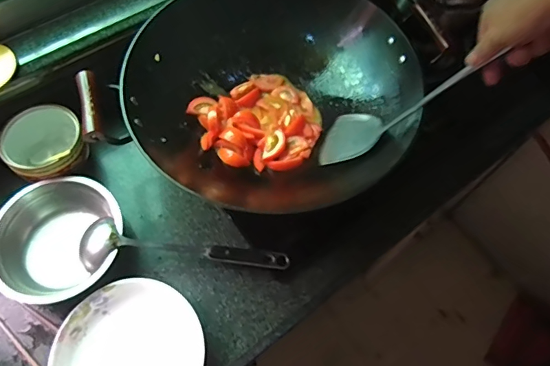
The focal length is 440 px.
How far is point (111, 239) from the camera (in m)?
0.66
